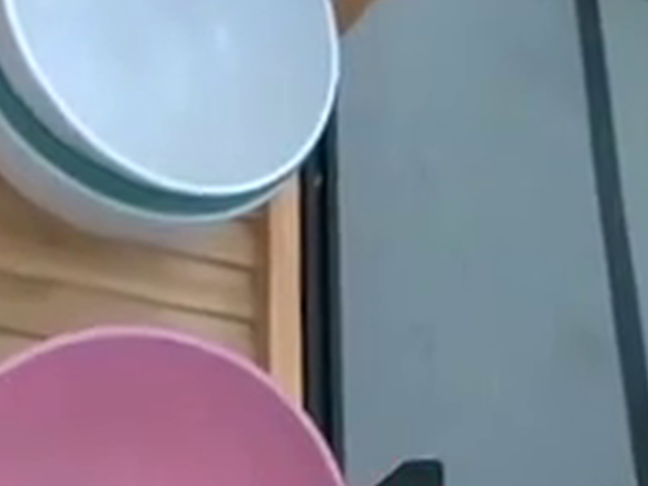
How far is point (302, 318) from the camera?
1.749 ft

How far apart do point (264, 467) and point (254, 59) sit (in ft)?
0.59

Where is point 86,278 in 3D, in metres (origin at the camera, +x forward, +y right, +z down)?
(0.495, -0.102, 0.016)

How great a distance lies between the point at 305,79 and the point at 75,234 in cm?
12.6

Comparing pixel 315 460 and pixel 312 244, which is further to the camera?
pixel 312 244

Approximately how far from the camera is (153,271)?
513mm

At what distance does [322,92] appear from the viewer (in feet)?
1.50

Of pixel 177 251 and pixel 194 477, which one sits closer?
pixel 194 477

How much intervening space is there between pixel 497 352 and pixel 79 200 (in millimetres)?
1407

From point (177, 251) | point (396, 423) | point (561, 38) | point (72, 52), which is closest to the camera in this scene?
point (72, 52)

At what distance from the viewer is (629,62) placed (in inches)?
86.87

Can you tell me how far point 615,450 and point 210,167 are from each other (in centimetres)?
151.4

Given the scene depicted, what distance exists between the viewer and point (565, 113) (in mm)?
2068

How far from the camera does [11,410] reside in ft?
1.19

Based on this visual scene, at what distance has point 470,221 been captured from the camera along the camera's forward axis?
185.4cm

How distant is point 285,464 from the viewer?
389 millimetres

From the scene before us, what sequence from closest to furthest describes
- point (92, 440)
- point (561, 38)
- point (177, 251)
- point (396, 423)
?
point (92, 440) → point (177, 251) → point (396, 423) → point (561, 38)

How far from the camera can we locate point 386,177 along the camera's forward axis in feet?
5.93

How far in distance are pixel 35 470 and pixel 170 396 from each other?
50 millimetres

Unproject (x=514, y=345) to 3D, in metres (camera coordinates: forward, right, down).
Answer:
(1.795, 0.322, 0.173)

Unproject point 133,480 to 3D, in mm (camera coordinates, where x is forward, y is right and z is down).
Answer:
(383, -64, 83)

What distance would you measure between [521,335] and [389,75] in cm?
50.0

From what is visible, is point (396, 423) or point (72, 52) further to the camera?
point (396, 423)
